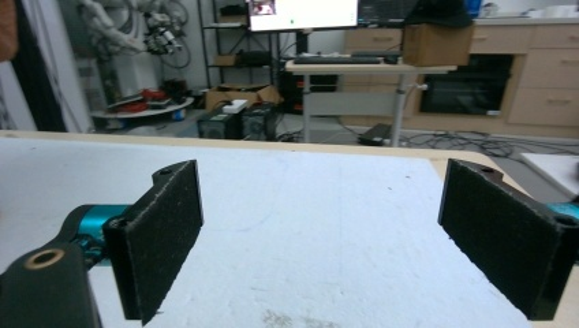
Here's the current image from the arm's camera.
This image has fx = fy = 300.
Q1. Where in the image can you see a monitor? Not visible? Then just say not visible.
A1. (305, 15)

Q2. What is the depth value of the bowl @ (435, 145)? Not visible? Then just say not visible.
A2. not visible

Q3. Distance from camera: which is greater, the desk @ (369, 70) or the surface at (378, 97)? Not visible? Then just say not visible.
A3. It's the surface at (378, 97).

